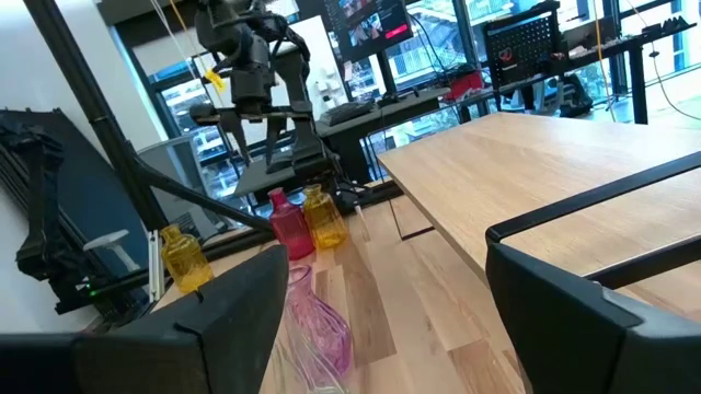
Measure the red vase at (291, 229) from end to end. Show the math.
Real size ~ 13.4 cm
Endpoints: (276, 188), (301, 257)
Size in pixels = sqrt((301 - 276)**2 + (257 - 188)**2) = 73 px
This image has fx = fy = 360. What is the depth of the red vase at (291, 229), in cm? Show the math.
Depth = focal length * real size / size in pixels = 360 * 13.4 / 73 = 66.1 cm
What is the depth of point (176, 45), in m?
3.02
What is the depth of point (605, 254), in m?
0.16
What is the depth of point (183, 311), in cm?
6.4
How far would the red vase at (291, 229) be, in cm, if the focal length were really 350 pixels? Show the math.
Depth = focal length * real size / size in pixels = 350 * 13.4 / 73 = 64.2 cm
